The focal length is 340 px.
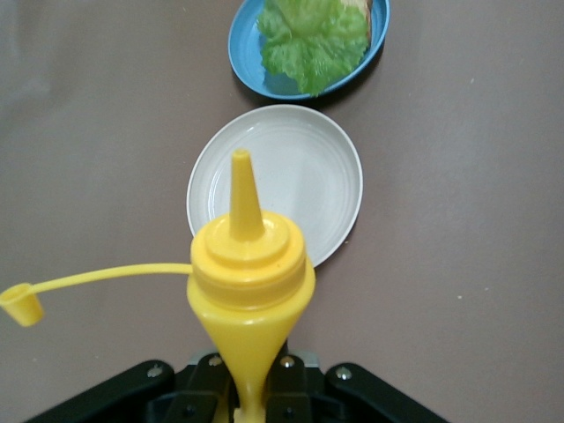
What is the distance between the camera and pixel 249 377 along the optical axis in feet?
0.400

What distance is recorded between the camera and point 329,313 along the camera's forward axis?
0.341 metres

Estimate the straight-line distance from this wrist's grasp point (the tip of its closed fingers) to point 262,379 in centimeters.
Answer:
4.0

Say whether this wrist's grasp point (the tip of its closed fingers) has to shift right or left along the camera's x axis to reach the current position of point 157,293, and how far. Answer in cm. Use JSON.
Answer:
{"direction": "left", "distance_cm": 14.0}

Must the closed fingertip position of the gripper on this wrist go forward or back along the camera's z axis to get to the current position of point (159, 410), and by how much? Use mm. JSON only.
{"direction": "back", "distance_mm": 59}

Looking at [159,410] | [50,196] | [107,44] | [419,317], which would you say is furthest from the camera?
[107,44]

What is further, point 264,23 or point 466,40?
point 264,23

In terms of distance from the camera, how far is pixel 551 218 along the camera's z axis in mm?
306

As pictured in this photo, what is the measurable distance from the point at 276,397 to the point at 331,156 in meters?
0.306

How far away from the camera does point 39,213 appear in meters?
0.494

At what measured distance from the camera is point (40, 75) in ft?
1.876

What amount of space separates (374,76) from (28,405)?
0.577m

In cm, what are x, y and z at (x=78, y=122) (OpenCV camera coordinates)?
(-31.4, -13.8, 51.7)

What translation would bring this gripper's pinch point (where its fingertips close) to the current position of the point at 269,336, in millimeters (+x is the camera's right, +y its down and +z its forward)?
(6, -18, -49)

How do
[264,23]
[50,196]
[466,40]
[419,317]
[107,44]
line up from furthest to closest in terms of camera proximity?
1. [107,44]
2. [50,196]
3. [264,23]
4. [466,40]
5. [419,317]

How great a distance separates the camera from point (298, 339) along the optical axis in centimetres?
34.4

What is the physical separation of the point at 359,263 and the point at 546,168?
19.6 cm

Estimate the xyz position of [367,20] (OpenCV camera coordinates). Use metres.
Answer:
(0.093, -0.216, 0.380)

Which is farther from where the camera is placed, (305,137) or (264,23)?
(264,23)

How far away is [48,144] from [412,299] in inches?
22.06

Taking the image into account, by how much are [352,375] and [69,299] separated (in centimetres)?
45.2

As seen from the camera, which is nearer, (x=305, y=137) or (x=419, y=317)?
(x=419, y=317)

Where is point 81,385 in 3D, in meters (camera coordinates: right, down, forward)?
(-0.241, 0.206, 0.402)

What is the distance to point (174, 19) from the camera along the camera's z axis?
20.23 inches

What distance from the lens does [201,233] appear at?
11.9 cm

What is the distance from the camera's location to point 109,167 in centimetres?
47.6

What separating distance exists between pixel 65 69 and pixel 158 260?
15.30 inches
